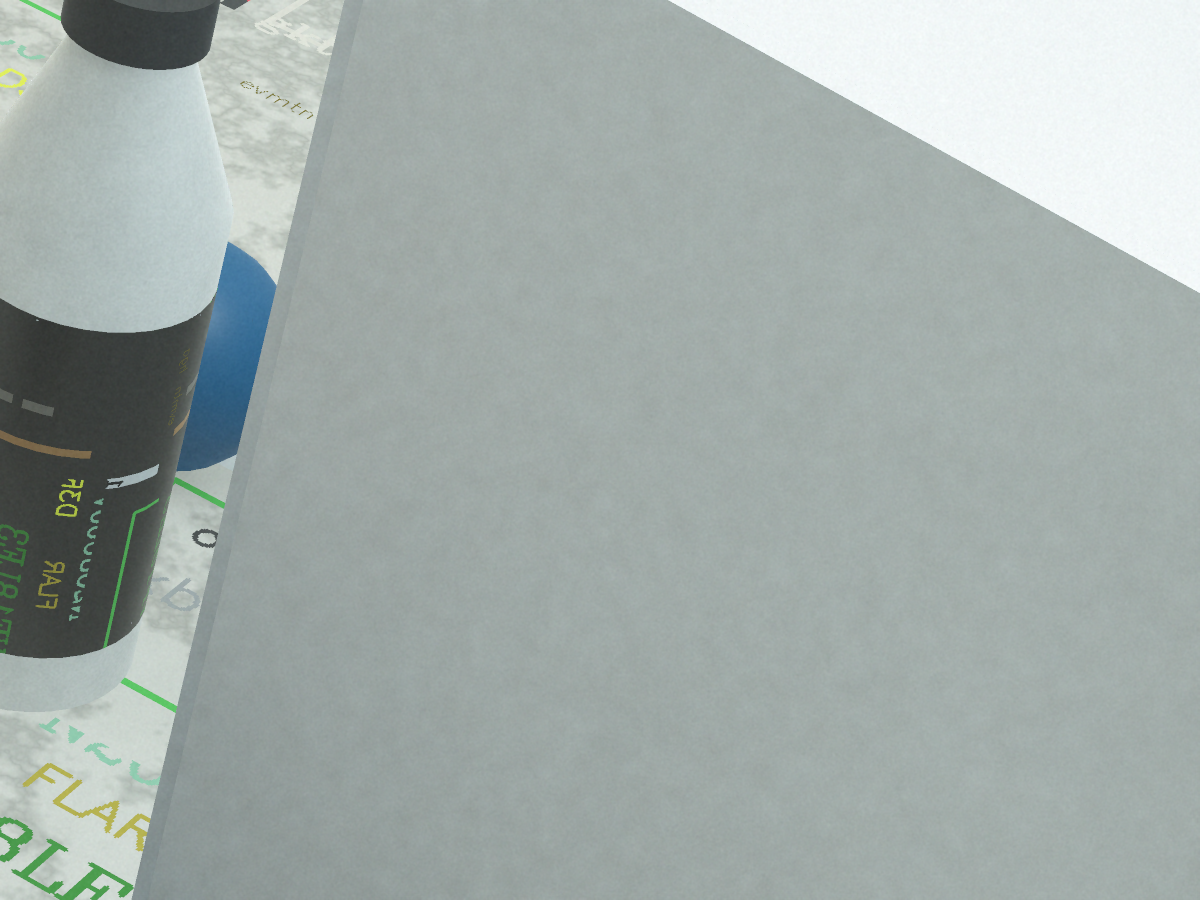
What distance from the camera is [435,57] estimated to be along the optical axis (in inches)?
19.37

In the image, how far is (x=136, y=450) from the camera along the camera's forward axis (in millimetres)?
784

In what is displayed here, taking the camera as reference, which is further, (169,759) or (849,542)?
(169,759)

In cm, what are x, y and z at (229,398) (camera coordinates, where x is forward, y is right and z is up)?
(86.9, -8.4, 1.2)

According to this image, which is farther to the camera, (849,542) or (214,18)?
(214,18)

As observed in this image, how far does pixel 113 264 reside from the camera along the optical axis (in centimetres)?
75.2

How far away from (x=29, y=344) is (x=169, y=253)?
0.035 meters

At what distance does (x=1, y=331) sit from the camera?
2.511ft

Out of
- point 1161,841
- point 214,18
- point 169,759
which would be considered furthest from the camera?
point 214,18

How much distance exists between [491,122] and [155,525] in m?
0.332

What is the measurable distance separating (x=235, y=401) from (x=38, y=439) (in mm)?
101

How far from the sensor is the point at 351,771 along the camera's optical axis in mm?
547

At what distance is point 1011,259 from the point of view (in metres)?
0.454

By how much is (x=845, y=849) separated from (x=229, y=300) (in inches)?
15.59

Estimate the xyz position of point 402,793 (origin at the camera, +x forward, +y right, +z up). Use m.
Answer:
(0.543, -0.028, -0.049)

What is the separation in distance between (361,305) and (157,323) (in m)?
0.258

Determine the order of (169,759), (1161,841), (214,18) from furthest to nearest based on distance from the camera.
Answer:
(214,18)
(169,759)
(1161,841)

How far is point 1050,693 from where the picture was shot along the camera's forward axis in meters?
0.473

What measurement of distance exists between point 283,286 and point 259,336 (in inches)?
13.71

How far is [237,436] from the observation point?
34.60 inches

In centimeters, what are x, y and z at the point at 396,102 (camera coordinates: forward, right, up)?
(49.8, -2.7, 4.5)

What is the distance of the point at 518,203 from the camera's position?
493 mm
